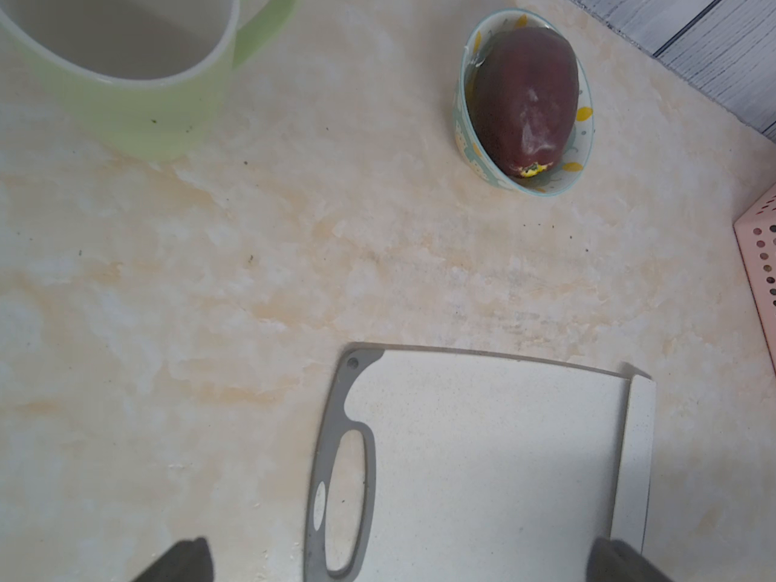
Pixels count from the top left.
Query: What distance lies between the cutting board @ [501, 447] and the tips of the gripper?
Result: 0.262m
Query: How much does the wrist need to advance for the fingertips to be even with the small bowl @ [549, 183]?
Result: 0.246m
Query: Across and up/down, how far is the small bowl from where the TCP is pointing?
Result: right by 0.122m, then up by 0.034m
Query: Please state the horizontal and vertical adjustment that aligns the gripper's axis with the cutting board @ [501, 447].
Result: right by 0.096m, then down by 0.153m
